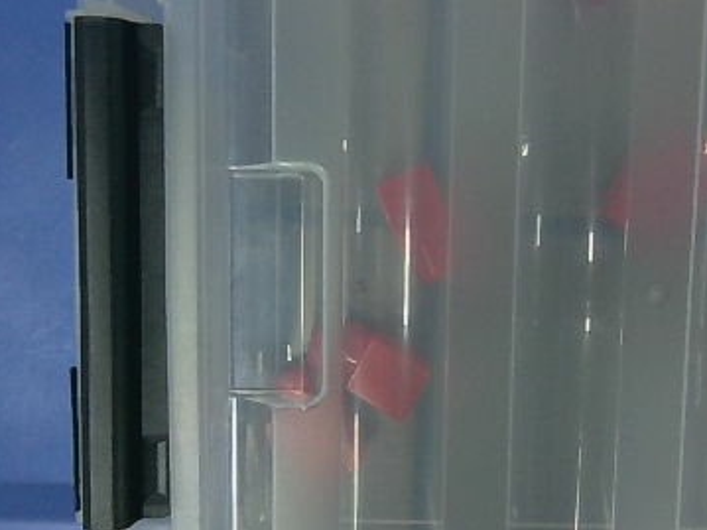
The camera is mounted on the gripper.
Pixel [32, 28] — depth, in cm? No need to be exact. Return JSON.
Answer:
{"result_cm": 48}
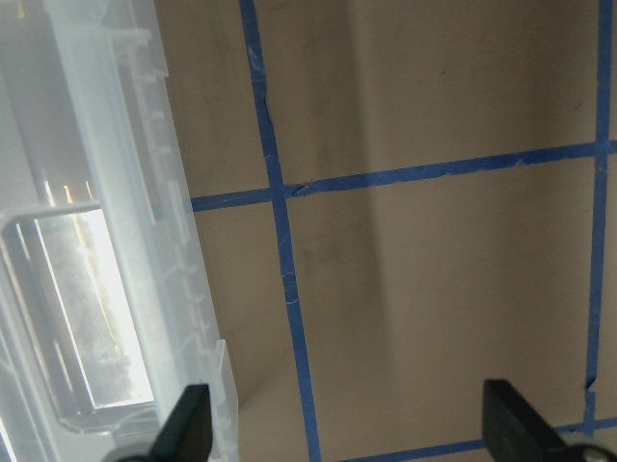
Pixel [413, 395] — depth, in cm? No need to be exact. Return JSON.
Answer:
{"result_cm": 37}
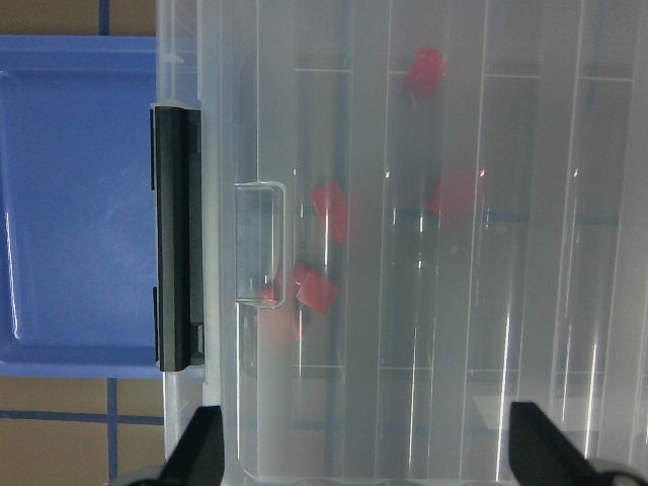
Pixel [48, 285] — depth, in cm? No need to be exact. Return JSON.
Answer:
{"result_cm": 48}
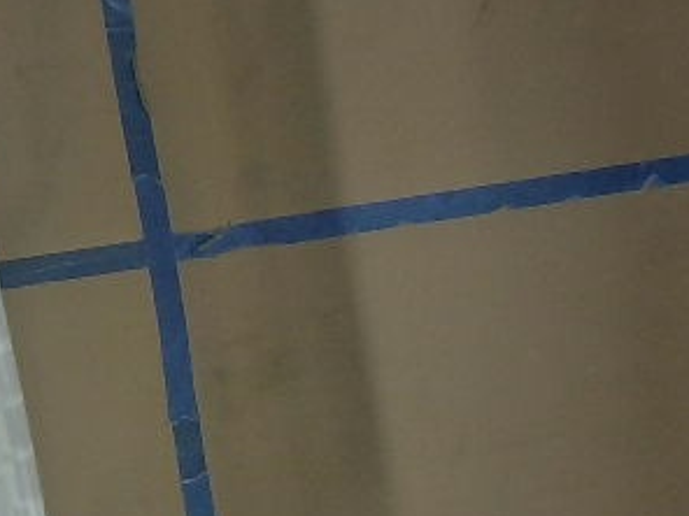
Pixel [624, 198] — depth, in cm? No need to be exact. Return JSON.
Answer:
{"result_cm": 40}
